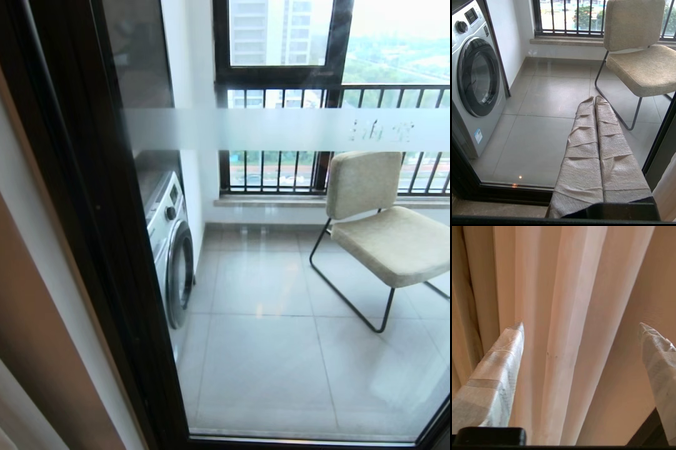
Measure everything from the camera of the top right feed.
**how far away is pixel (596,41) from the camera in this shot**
~1.99 meters.

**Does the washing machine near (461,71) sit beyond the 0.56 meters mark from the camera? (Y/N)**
Y.

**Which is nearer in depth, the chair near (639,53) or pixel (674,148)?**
Pixel (674,148).

